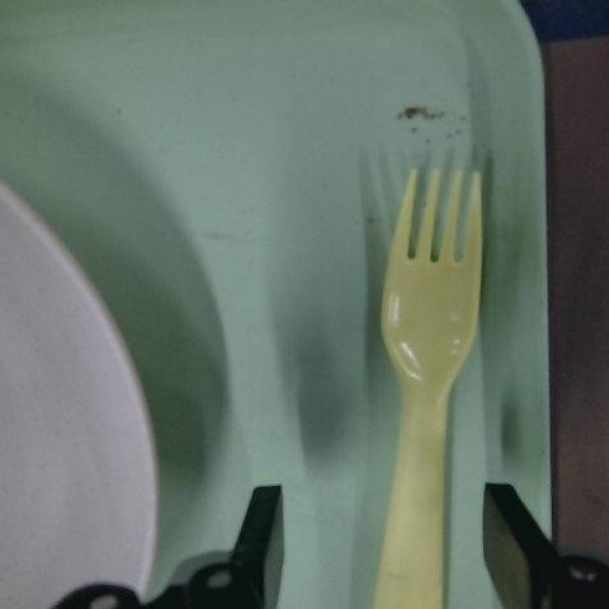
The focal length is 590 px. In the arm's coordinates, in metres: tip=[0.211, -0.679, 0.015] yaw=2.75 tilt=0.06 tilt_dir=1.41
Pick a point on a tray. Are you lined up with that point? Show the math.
Tray: pixel (216, 152)
Where the gripper would land: (379, 495)
Error right in the image: about -0.042 m
Error up in the image: about 0.099 m
Image right, in the arm's axes = (cos(yaw), sin(yaw)) = (cos(2.75), sin(2.75)) = (-0.924, 0.382)
Image up, in the arm's axes = (-sin(yaw), cos(yaw)) = (-0.382, -0.924)
Move = error right * image right + error up * image up = -0.042 * (-0.924, 0.382) + 0.099 * (-0.382, -0.924) = (0.001, -0.108) m
Goal = tip + move = (0.211, -0.679) + (0.001, -0.108) = (0.212, -0.787) m
Length of the move = sqrt(0.001^2 + (-0.108)^2) = 0.108 m
Lined up (within 0.02 m)? 0.108 >= 0.02, so no
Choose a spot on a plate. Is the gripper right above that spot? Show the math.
Plate: pixel (45, 463)
Where the gripper would land: (379, 495)
Error right in the image: about -0.095 m
Error up in the image: about 0.015 m
Image right, in the arm's axes = (cos(yaw), sin(yaw)) = (cos(2.75), sin(2.75)) = (-0.924, 0.382)
Image up, in the arm's axes = (-sin(yaw), cos(yaw)) = (-0.382, -0.924)
Move = error right * image right + error up * image up = -0.095 * (-0.924, 0.382) + 0.015 * (-0.382, -0.924) = (0.082, -0.050) m
Goal = tip + move = (0.211, -0.679) + (0.082, -0.050) = (0.293, -0.729) m
Length of the move = sqrt(0.082^2 + (-0.050)^2) = 0.096 m
Lined up (within 0.02 m)? 0.096 >= 0.02, so no
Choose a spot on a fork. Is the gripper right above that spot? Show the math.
Fork: pixel (430, 303)
Where the gripper would land: (379, 495)
Error right in the image: about 0.014 m
Error up in the image: about 0.059 m
Image right, in the arm's axes = (cos(yaw), sin(yaw)) = (cos(2.75), sin(2.75)) = (-0.924, 0.382)
Image up, in the arm's axes = (-sin(yaw), cos(yaw)) = (-0.382, -0.924)
Move = error right * image right + error up * image up = 0.014 * (-0.924, 0.382) + 0.059 * (-0.382, -0.924) = (-0.035, -0.049) m
Goal = tip + move = (0.211, -0.679) + (-0.035, -0.049) = (0.176, -0.728) m
Length of the move = sqrt((-0.035)^2 + (-0.049)^2) = 0.060 m
Lined up (within 0.02 m)? 0.060 >= 0.02, so no
